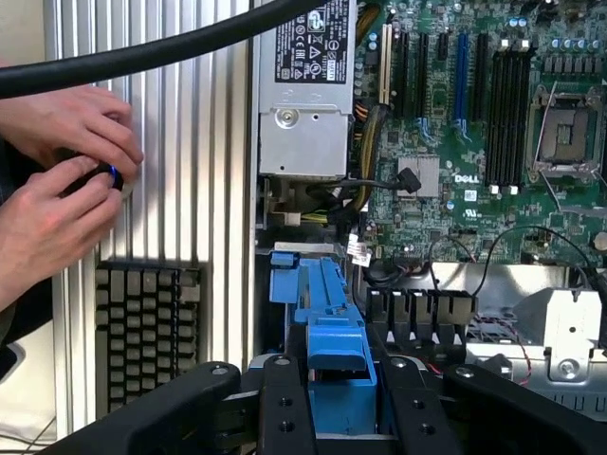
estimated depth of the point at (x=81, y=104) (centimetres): 37.7
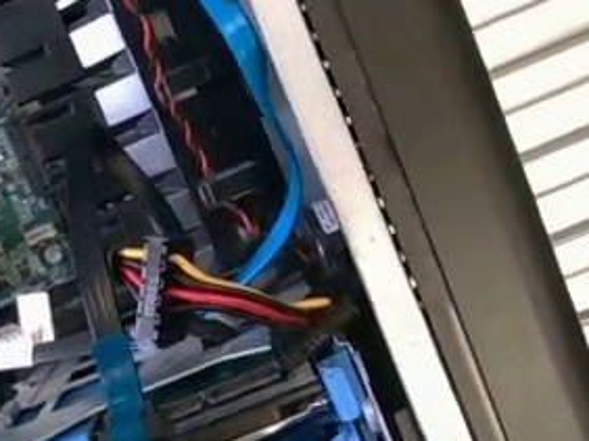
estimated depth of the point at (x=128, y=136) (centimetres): 27.1
